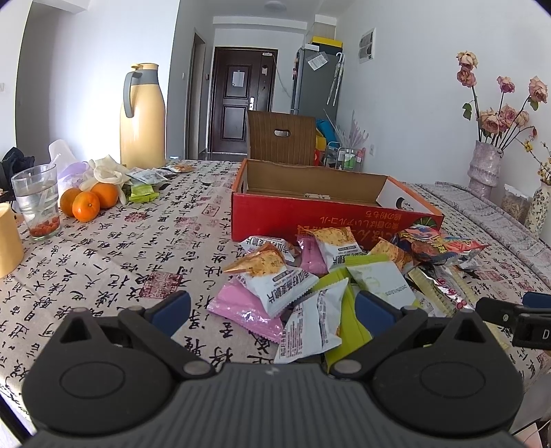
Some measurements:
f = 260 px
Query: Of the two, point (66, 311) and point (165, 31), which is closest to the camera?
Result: point (66, 311)
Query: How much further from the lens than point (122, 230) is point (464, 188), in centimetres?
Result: 43.9
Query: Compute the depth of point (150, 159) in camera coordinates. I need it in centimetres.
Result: 64.5
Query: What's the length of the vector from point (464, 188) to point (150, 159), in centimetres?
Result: 109.4
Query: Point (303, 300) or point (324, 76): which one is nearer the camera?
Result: point (303, 300)
